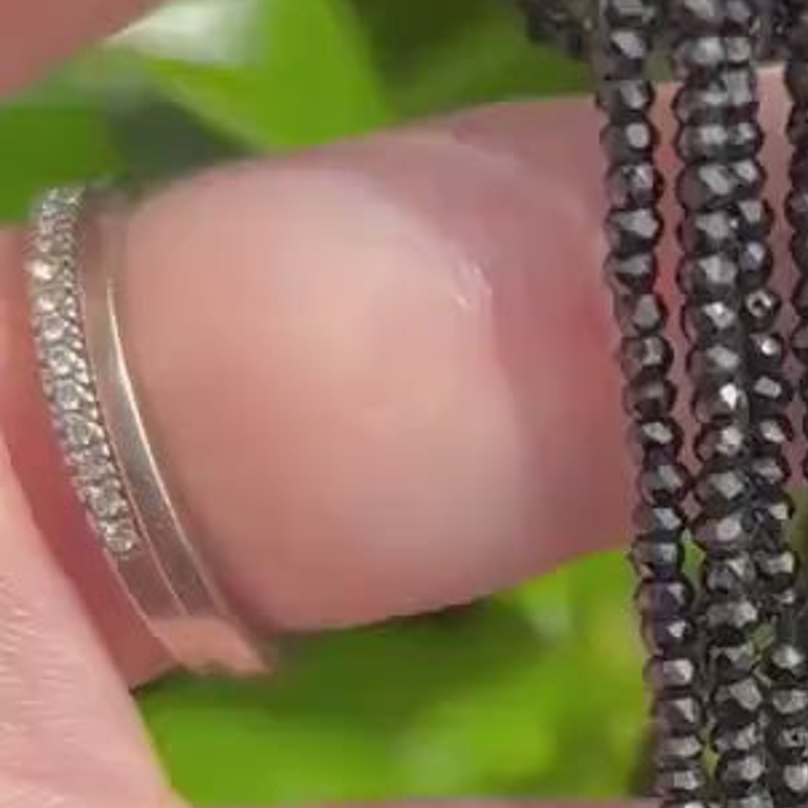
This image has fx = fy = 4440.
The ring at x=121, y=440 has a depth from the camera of 19.6 centimeters.
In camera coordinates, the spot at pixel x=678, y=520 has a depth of 18.5 centimeters.
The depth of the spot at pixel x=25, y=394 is 19.9 centimeters.
